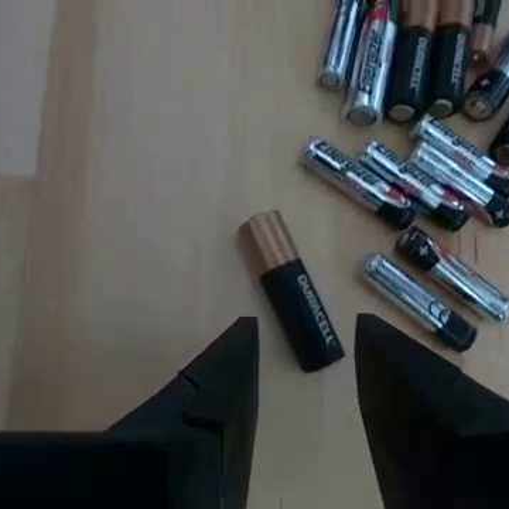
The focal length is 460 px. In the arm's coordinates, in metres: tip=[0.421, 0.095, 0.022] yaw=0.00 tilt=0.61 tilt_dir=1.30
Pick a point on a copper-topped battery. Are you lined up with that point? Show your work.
Copper-topped battery: at (291, 291)
Spot straight below the gripper: (268, 340)
Error right in the image ≈ 0.006 m
Error up in the image ≈ 0.014 m
Image right, in the arm's axes = (cos(yaw), sin(yaw)) = (cos(0.00), sin(0.00)) = (1.000, 0.000)
Image up, in the arm's axes = (-sin(yaw), cos(yaw)) = (0.000, 1.000)
Move = error right * image right + error up * image up = 0.006 * (1.000, 0.000) + 0.014 * (0.000, 1.000) = (0.006, 0.014) m
New position = tip + move = (0.421, 0.095) + (0.006, 0.014) = (0.427, 0.109) m
Distance to move = sqrt(0.006^2 + 0.014^2) = 0.015 m
Lined up (within 0.02 m)? 0.015 < 0.02, so yes
